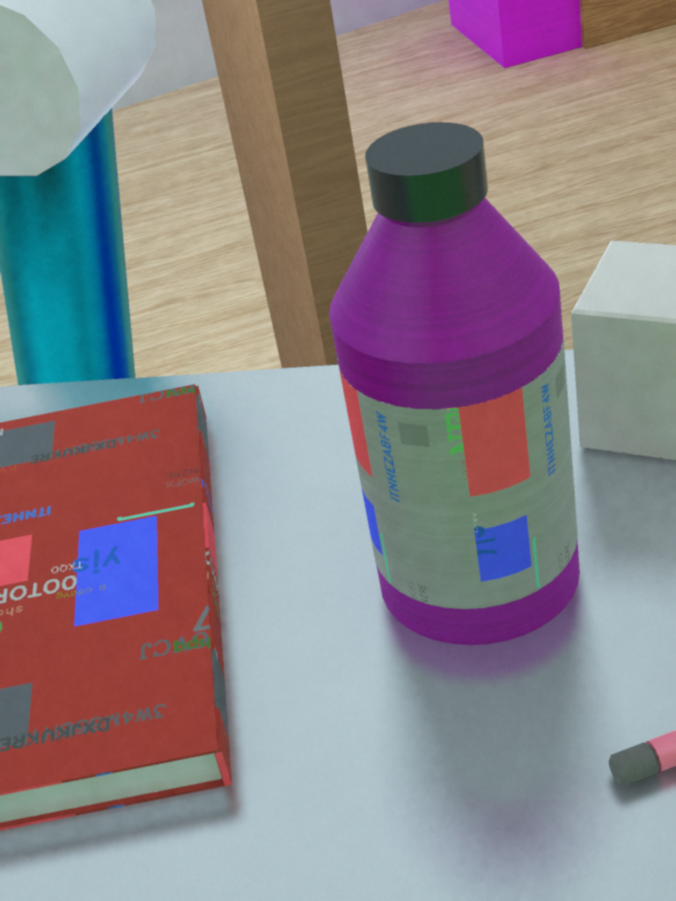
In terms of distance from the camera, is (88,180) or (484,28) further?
(484,28)

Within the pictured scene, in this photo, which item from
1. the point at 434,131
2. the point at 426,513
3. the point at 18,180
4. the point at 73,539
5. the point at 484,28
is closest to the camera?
the point at 434,131

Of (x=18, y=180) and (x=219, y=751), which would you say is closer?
(x=219, y=751)

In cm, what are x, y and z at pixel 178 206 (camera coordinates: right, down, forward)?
(-35.6, -54.4, 309.6)

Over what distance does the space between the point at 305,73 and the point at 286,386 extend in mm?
1108

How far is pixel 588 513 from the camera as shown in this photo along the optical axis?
45.0 cm

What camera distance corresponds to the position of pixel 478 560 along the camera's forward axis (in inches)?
15.39

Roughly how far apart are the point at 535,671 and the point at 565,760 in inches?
1.32

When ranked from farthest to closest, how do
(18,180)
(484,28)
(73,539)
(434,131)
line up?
(484,28), (18,180), (73,539), (434,131)

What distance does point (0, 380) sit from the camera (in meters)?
2.619

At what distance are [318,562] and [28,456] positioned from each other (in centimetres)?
12.1

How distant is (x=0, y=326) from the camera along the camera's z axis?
9.134 feet

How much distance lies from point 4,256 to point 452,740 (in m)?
0.310

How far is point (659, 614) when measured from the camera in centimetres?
40.9

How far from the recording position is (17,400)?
560 mm

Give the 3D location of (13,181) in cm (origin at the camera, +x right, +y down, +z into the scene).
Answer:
(-12.9, -10.7, 55.5)

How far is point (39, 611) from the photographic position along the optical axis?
43.2cm

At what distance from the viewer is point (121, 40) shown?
53.7 cm

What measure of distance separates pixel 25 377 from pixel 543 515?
1.019ft

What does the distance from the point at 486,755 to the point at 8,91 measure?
303 mm

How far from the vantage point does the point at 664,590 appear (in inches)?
16.42

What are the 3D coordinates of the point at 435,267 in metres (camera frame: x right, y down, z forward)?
(0.024, -0.046, 0.349)
